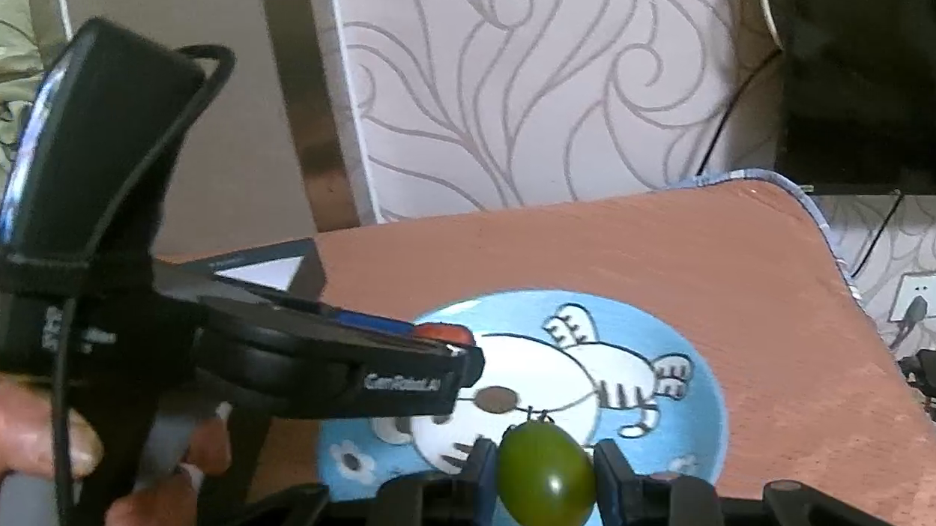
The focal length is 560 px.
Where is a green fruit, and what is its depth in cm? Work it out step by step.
Pixel: (542, 472)
Opposite edges: (502, 440), (587, 519)
Span in the image = √((587 - 502)² + (519 - 440)²) = 116 px
True span ≈ 3.0 cm
Depth = focal length × true span / span in the image = 560 × 3.0 / 116 = 14.5 cm
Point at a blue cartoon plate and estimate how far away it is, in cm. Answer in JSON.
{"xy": [609, 371], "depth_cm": 32.3}
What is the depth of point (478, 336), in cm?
34.6
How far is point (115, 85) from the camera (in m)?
0.077
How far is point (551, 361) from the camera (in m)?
0.335
